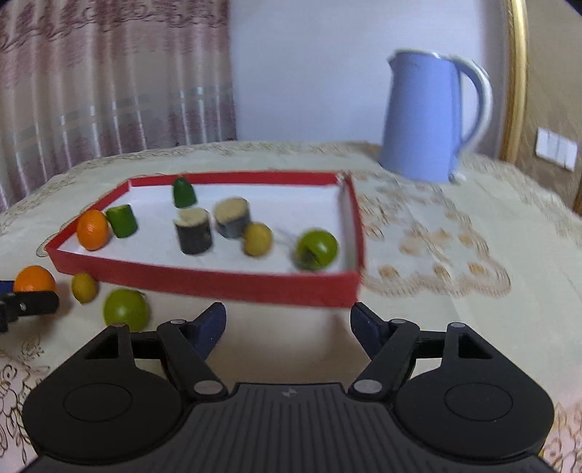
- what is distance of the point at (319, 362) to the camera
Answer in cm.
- 15.3 cm
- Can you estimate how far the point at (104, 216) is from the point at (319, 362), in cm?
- 26.5 cm
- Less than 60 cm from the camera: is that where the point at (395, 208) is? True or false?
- true
